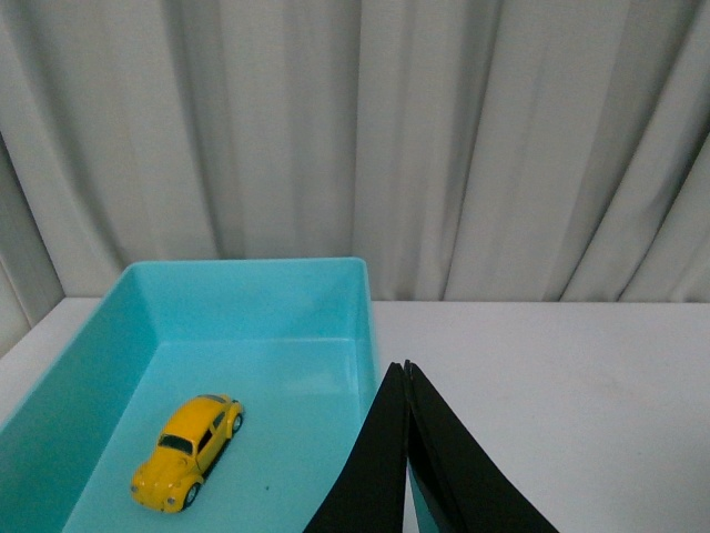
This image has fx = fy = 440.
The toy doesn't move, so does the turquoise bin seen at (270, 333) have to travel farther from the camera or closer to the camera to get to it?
closer

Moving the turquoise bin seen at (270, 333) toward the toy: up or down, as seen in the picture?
down

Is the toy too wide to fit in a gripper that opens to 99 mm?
nope

